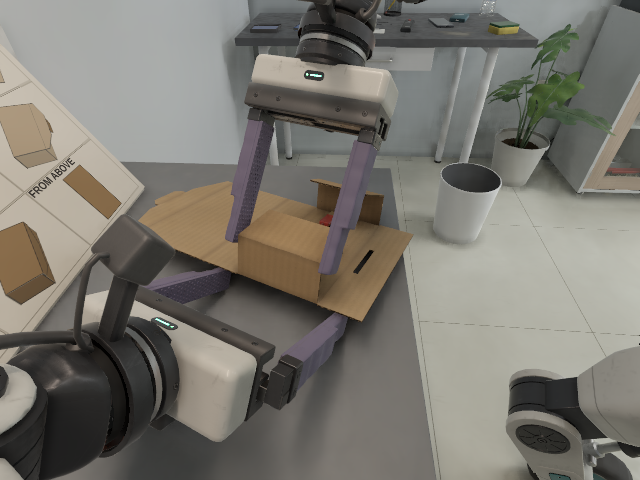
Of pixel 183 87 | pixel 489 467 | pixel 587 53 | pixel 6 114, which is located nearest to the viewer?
pixel 6 114

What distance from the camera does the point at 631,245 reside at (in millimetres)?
1656

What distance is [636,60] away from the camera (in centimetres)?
155.2

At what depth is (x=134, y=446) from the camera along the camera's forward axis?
29.2 cm

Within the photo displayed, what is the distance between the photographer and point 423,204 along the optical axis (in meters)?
1.910

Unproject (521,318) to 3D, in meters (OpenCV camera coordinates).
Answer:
(0.736, 0.287, 1.361)

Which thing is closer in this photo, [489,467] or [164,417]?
[164,417]

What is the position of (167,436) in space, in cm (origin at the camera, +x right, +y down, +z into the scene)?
(-12.2, 15.7, 29.7)

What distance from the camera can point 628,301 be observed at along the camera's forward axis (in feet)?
4.644

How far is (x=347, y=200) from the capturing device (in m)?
0.320

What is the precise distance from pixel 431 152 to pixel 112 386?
231.2cm

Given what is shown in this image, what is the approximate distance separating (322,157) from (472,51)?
972 mm

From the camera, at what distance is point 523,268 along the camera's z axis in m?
1.554

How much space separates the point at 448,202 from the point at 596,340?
70.8 cm

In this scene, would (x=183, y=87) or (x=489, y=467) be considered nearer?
(x=489, y=467)

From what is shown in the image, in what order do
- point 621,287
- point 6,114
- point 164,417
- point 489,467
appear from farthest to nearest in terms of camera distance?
1. point 621,287
2. point 489,467
3. point 6,114
4. point 164,417

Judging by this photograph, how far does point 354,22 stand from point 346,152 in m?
2.043

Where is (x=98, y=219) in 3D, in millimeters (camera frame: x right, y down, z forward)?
(-285, -26, 479)

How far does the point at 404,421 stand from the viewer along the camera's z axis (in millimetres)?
304

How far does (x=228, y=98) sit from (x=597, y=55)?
1764 mm

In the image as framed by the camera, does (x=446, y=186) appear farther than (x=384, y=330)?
Yes

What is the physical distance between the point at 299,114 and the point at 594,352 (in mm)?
1406

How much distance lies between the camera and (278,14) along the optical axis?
5.875 ft
